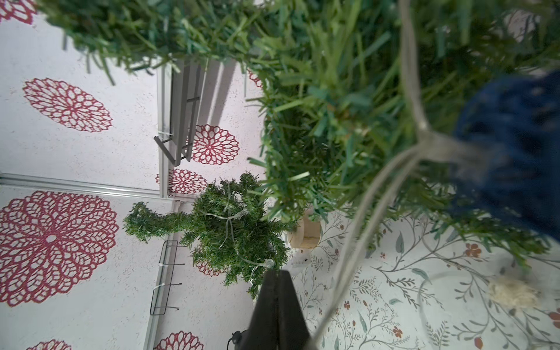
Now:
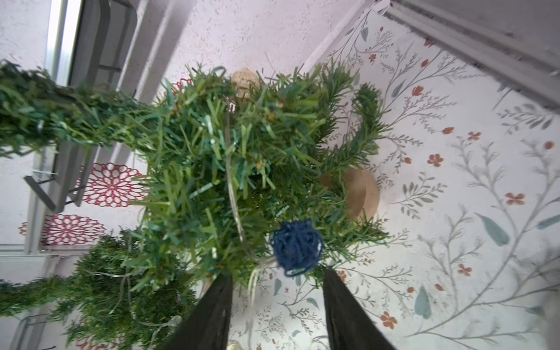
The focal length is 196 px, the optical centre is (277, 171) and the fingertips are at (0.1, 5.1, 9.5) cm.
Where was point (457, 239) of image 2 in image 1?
out of view
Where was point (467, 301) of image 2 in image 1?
out of view
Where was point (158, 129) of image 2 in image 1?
[280, 26]
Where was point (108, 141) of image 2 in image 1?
[225, 53]
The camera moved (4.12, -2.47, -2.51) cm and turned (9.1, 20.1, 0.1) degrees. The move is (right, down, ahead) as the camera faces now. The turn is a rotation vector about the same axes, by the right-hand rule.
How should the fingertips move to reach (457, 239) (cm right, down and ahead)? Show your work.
Match in image 1: out of view, so can't triangulate
Depth ≈ 23.1 cm
Right of the camera ≈ 21.3 cm
Down from the camera ≈ 7.5 cm
Offset = (right, down, depth) − fingertips = (21.3, 7.5, 23.1) − (0.1, 5.1, 9.5) = (21.2, 2.4, 13.6) cm
Between the fingers? no
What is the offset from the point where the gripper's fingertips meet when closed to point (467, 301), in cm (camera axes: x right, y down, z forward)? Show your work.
Match in image 1: out of view, so can't triangulate
Depth ≈ 21.5 cm
Right of the camera ≈ 21.0 cm
Down from the camera ≈ 13.4 cm
Offset = (right, down, depth) − fingertips = (21.0, 13.4, 21.5) − (0.1, 5.1, 9.5) = (20.9, 8.3, 12.0) cm
Between the fingers? no
